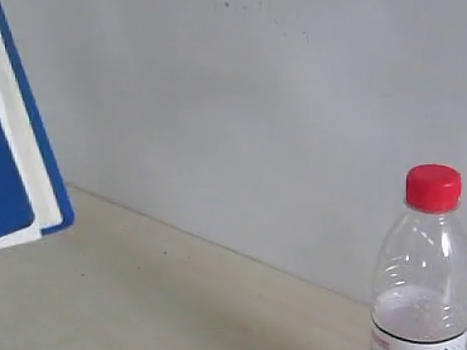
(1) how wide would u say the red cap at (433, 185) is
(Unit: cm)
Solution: Roughly 3.2 cm
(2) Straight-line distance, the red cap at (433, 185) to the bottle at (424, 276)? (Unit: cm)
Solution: Roughly 6.2 cm
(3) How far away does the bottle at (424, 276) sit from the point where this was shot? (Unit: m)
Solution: Roughly 0.399 m
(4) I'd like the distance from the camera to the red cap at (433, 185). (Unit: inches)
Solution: Roughly 14.7 in
